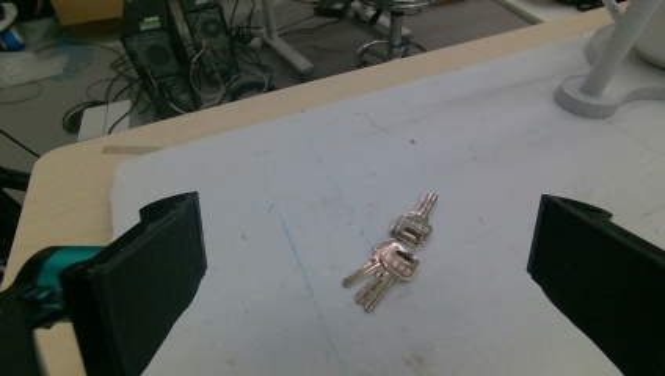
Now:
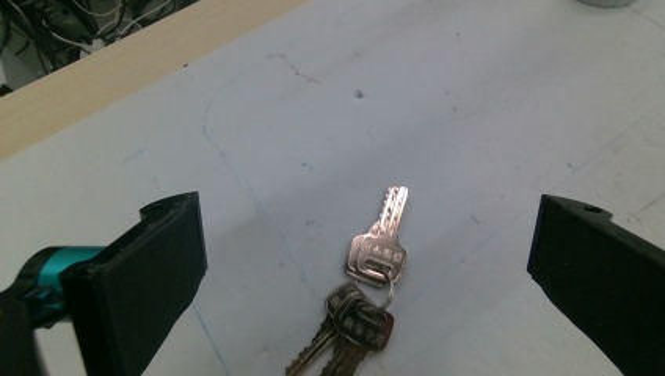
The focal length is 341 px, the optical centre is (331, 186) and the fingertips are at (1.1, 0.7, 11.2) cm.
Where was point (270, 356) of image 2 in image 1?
[334, 272]
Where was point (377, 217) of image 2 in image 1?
[415, 207]
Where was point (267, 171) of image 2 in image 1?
[347, 173]
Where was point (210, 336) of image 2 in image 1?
[297, 254]
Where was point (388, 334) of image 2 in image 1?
[414, 270]
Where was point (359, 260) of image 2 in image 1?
[400, 227]
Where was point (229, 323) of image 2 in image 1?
[310, 249]
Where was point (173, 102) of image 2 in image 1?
[292, 128]
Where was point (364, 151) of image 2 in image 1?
[411, 171]
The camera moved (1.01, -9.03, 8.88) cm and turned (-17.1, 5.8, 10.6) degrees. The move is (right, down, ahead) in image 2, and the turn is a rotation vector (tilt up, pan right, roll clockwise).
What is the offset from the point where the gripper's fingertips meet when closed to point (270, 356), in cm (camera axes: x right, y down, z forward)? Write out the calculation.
In image 1: (334, 272)
Lens distortion: small
With the camera's turn undone = (334, 272) rotated by (17.1, -5.8, -10.6) degrees = (306, 170)
Disparity in y = 170 - 356 = -186 px
Pixels from centre = 170 - 186 = -16 px
Depth = (focal length * move down - pixels from centre * move ahead) / disparity = (341 * (-9.03) - (-16) * 8.88) / (-186) = (-3079.23 - (-142.08)) / (-186) = -2937.15 / (-186) = 15.8 cm
Right of the camera = (x - centre x) * depth / focal length = (270 - 331) * 15.8 / 341 = -2.8 cm
Down from the camera = (y - centre y) * depth / focal length = (356 - 186) * 15.8 / 341 = 7.9 cm
From the fingertips = (right, down, depth) - fingertips = (-2.8, 7.9, 15.8) - (1.1, 0.7, 11.2) = (-3.9, 7.2, 4.6) cm
Between the fingers? no
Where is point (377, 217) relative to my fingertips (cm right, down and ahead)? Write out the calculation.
In image 1: (415, 207)
Lens distortion: small
With the camera's turn undone = (415, 207) rotated by (17.1, -5.8, -10.6) degrees = (374, 92)
Disparity in y = 92 - 217 = -125 px
Pixels from centre = 92 - 186 = -94 px
Depth = (focal length * move down - pixels from centre * move ahead) / disparity = (341 * (-9.03) - (-94) * 8.88) / (-125) = (-3079.23 - (-834.72)) / (-125) = -2244.51 / (-125) = 18.0 cm
Right of the camera = (x - centre x) * depth / focal length = (377 - 331) * 18.0 / 341 = 2.4 cm
Down from the camera = (y - centre y) * depth / focal length = (217 - 186) * 18.0 / 341 = 1.6 cm
From the fingertips = (right, down, depth) - fingertips = (2.4, 1.6, 18.0) - (1.1, 0.7, 11.2) = (1.3, 0.9, 6.8) cm
Between the fingers? no
